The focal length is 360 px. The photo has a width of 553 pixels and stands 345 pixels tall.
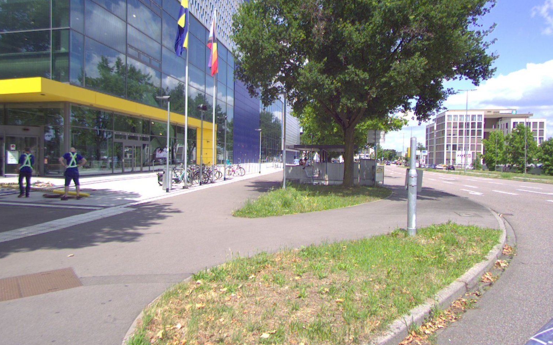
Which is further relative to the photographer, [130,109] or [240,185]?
[130,109]

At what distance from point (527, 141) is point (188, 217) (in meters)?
88.3

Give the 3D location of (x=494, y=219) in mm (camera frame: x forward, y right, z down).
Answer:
(9709, 5591, 1146)

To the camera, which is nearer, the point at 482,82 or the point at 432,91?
the point at 482,82

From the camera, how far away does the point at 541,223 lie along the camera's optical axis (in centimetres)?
968

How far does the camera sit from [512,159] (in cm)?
8061

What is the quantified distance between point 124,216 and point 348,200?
7.32 meters

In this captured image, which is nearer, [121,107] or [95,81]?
[121,107]

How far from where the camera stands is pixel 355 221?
904cm

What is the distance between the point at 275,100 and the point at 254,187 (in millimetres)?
5203

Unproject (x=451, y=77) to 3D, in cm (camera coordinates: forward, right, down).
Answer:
(1655, 779, -411)

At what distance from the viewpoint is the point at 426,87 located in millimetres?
18275

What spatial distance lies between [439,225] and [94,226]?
7.69 metres

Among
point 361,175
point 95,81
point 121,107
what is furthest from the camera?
point 95,81

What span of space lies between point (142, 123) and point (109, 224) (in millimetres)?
48551

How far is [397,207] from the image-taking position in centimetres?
1133

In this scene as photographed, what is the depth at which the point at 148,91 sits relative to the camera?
46.7m

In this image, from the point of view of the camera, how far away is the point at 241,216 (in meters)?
10.0

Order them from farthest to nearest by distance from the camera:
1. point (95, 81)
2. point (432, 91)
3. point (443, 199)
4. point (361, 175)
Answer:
point (95, 81) → point (361, 175) → point (432, 91) → point (443, 199)

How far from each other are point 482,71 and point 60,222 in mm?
15966

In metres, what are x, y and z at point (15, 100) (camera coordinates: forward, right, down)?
(20.24, -15.47, -4.12)

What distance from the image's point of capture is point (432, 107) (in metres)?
18.2

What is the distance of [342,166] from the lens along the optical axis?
22.6 m
